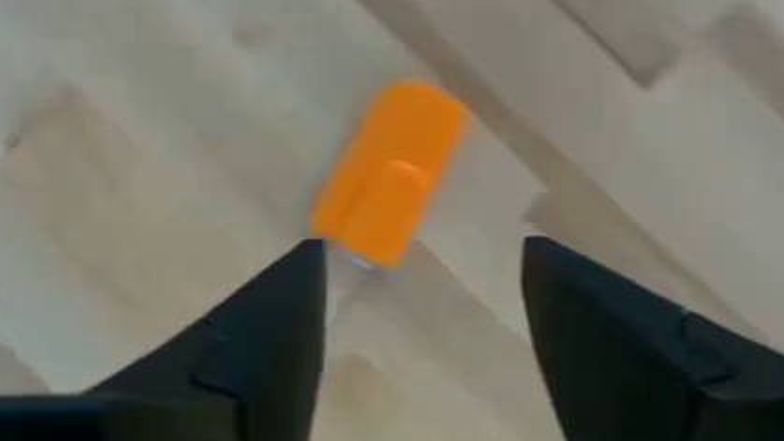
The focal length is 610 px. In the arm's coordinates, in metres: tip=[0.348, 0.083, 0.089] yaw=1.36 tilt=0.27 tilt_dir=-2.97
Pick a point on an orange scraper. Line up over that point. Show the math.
Orange scraper: at (388, 176)
Going straight down, the gripper lands at: (441, 188)
Gap right in the picture ≈ -0.017 m
Gap up in the picture ≈ 0.004 m
Picture right, in the arm's axes = (cos(yaw), sin(yaw)) = (cos(1.36), sin(1.36)) = (0.209, 0.978)
Picture up, in the arm's axes = (-sin(yaw), cos(yaw)) = (-0.978, 0.209)
Move = gap right * picture right + gap up * picture up = -0.017 * (0.209, 0.978) + 0.004 * (-0.978, 0.209) = (-0.007, -0.016) m
New position = tip + move = (0.348, 0.083) + (-0.007, -0.016) = (0.341, 0.067) m
Distance to move = sqrt((-0.007)^2 + (-0.016)^2) = 0.017 m
Already lined up (within 0.02 m)? 0.017 < 0.02, so yes
